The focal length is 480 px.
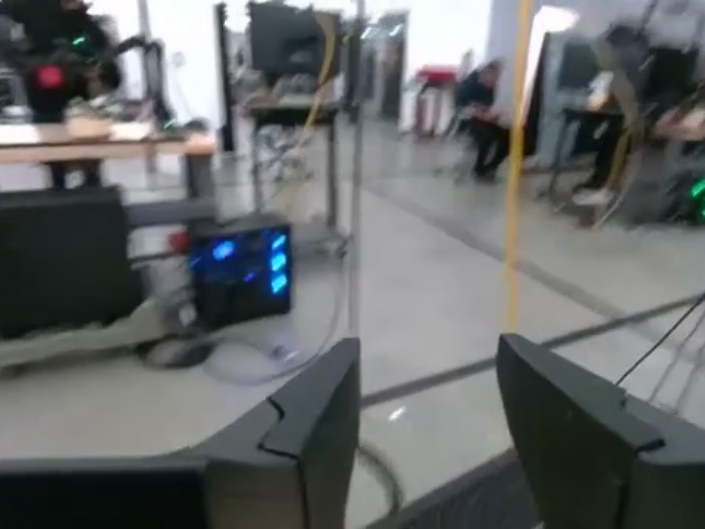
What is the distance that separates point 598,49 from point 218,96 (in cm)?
346.6

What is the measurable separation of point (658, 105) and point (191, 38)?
413.9 centimetres

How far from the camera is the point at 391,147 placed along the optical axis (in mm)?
5889

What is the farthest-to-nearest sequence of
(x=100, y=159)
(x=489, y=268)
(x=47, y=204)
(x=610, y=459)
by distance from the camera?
(x=489, y=268) > (x=100, y=159) > (x=47, y=204) > (x=610, y=459)

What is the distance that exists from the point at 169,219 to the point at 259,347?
0.75 meters

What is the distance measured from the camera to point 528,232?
3.87 metres

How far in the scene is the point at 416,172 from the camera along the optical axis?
5592mm

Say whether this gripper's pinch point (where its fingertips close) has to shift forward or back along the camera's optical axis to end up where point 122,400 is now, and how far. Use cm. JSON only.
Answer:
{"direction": "forward", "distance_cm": 171.8}

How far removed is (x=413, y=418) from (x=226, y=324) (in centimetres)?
108.2

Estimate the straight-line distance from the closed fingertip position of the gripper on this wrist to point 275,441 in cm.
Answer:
5.4

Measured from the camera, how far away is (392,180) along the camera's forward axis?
5.29 m

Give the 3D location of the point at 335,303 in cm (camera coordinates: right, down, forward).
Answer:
(-8.7, 21.4, 262.0)

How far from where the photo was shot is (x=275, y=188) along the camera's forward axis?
3.85 metres

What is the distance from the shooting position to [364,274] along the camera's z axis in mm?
2992

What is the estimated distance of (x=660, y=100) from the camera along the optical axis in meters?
4.05

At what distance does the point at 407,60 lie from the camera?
5.55m

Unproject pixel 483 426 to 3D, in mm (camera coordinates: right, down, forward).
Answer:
(493, 607, 1739)

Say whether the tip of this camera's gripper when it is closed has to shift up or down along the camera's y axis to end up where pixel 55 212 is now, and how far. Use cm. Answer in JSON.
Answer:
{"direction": "up", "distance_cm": 21.4}

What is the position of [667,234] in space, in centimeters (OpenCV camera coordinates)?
(276.8, -26.4, 398.9)

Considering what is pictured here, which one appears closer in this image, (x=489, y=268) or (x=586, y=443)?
(x=586, y=443)

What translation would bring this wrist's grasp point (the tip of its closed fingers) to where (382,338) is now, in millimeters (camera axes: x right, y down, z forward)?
(132, 339, 2185)

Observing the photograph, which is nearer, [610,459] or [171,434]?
[610,459]

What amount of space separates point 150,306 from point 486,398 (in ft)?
4.86

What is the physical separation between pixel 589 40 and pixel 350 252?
311.1cm

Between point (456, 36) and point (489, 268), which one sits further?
point (456, 36)

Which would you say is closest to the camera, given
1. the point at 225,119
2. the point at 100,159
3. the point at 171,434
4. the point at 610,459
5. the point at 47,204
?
the point at 610,459

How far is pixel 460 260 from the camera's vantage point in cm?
326.3
